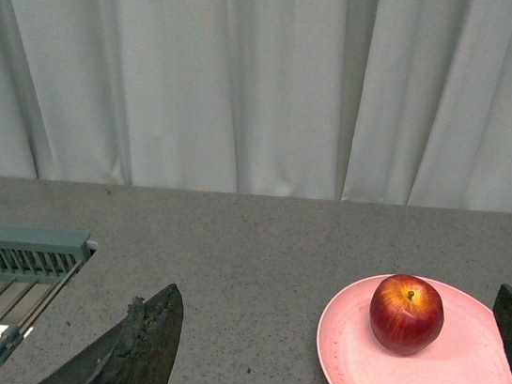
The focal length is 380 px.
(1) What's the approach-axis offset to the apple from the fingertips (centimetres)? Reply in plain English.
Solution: Ignoring sideways offset, the apple is ahead of the fingertips along the gripper's axis by 21.4 cm.
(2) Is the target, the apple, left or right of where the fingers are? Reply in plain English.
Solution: To grasp the apple, the jaws have to slide right.
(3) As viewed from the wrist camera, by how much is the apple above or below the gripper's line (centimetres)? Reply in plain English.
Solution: In the eye-in-hand camera, the up/down gap between the gripper's aim and the apple is 19.6 cm down.
